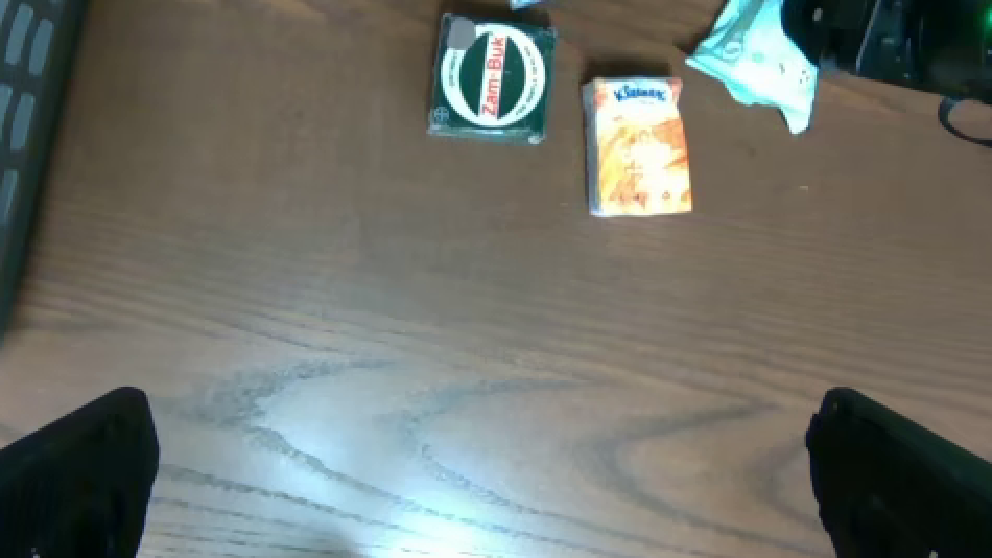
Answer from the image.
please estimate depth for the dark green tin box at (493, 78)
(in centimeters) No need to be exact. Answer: 36 centimeters.
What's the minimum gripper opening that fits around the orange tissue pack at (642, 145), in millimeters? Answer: 53 millimeters.
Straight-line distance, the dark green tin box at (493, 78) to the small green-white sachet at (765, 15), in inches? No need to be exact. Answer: 6 inches.
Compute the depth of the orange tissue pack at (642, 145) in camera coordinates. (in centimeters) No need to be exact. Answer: 36 centimeters.
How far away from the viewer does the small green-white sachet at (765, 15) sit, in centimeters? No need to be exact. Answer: 38 centimeters.
